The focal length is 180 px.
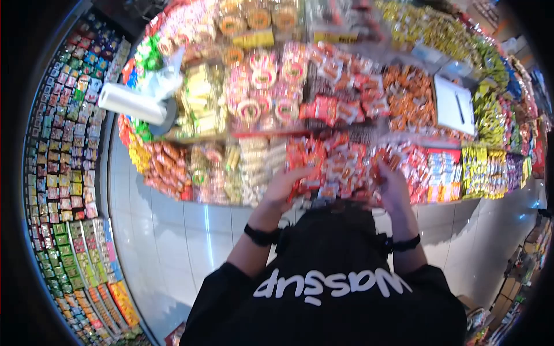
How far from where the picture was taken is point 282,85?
1.741ft

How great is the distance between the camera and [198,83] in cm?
52.9

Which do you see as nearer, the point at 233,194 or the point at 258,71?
the point at 258,71

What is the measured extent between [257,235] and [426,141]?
0.804 metres

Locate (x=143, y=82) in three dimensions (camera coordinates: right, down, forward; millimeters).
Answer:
(-596, -370, 477)

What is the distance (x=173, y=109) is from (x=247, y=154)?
14.34 inches

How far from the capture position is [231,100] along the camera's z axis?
544 mm

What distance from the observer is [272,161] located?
2.087ft

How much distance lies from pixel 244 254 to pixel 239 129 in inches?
17.09

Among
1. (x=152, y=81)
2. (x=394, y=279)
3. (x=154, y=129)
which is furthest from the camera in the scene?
(x=154, y=129)

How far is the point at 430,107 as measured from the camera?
49.3 centimetres

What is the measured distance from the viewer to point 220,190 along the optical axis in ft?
2.616

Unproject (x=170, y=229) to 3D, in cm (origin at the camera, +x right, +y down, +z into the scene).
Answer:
(-133.5, 64.5, 160.6)

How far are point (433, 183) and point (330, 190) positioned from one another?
577 mm

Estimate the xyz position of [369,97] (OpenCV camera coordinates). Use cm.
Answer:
(26.6, -24.4, 50.4)

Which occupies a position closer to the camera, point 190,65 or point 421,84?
point 421,84

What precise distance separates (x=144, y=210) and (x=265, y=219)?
2279mm

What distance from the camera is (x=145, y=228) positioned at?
165.0 cm

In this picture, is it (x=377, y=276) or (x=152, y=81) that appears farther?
(x=152, y=81)

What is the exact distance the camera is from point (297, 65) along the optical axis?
0.487 metres

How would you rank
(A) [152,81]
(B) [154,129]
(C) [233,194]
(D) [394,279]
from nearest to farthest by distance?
(D) [394,279] → (A) [152,81] → (B) [154,129] → (C) [233,194]

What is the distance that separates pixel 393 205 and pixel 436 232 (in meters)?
1.772

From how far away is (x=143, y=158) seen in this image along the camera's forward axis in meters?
0.769
